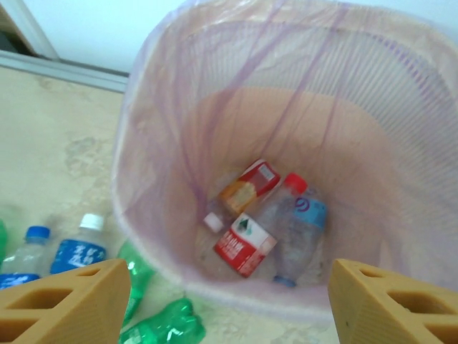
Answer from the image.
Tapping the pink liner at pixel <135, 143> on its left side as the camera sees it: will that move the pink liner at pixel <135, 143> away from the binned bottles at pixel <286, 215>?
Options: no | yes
no
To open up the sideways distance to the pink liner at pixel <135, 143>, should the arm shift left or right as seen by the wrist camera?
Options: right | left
right
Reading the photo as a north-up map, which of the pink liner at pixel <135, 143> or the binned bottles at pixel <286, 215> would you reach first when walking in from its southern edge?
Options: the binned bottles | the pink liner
the binned bottles
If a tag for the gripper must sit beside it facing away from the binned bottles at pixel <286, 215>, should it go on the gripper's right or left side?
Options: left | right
left
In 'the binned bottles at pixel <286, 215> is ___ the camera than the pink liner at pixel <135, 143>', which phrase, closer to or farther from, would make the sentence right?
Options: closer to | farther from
farther from
